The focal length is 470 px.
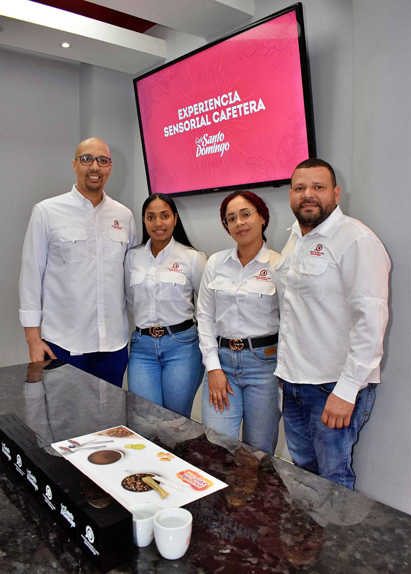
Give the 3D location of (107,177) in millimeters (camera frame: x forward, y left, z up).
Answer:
(2730, 562, 632)

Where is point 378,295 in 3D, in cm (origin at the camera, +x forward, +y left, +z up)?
(170, -62, -3)

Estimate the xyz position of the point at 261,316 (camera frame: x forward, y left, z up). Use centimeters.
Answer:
(219, -26, -14)

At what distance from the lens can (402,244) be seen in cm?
185

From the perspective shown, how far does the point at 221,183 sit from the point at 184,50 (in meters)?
1.17

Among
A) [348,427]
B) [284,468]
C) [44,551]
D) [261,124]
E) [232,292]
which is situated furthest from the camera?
[261,124]

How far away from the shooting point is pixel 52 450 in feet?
3.99

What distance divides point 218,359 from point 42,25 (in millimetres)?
2443

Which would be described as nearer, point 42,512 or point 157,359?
point 42,512

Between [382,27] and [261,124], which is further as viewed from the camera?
[261,124]

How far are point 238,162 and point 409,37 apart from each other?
1.30 m

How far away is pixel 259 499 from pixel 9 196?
11.3ft

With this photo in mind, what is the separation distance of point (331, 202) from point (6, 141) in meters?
2.91

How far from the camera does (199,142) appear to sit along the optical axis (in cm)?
323

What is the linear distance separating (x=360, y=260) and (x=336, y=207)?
0.29m

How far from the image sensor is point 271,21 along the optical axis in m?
2.57

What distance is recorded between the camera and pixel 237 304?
2211 mm

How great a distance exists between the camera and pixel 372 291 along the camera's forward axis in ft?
5.55

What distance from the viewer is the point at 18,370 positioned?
2.06 metres

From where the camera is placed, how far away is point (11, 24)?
312 cm

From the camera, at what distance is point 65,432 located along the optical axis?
54.6 inches

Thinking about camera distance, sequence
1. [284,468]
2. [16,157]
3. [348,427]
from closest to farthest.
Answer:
[284,468] < [348,427] < [16,157]
